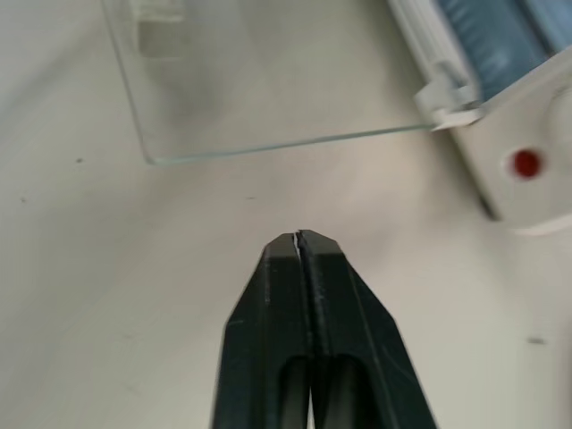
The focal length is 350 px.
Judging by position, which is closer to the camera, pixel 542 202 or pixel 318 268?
pixel 318 268

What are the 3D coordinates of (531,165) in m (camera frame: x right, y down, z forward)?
(0.115, -0.022, 0.160)

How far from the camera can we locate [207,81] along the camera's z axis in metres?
0.172

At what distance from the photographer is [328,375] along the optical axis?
0.060m

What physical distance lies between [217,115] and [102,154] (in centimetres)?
5.3

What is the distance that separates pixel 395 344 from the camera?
6.0cm

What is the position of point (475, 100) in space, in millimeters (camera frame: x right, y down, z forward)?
(96, -56, 172)

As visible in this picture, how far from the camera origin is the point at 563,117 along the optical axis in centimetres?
14.5

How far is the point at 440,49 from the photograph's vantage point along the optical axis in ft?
0.551

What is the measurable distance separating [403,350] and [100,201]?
123 millimetres

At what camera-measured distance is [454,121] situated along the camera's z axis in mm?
173

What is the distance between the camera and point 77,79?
0.149m

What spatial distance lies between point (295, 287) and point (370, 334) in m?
0.016

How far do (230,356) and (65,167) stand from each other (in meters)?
0.118

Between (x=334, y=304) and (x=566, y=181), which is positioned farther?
(x=566, y=181)

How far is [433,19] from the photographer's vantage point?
6.66 inches

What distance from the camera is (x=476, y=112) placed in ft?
0.564

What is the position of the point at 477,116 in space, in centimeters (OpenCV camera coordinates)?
(9.7, -4.8, 17.3)

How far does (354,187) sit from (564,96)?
3.63 inches

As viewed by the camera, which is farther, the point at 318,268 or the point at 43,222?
the point at 43,222
